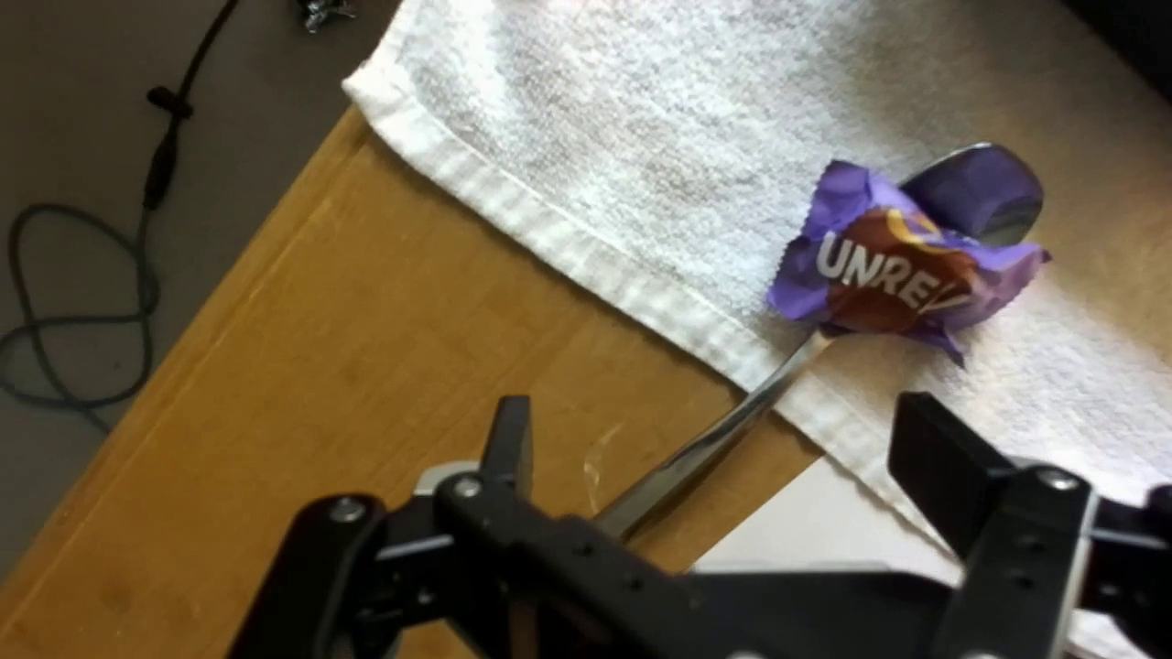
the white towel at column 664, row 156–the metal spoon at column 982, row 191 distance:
9 centimetres.
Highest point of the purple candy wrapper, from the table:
4 centimetres.
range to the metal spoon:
18 centimetres.
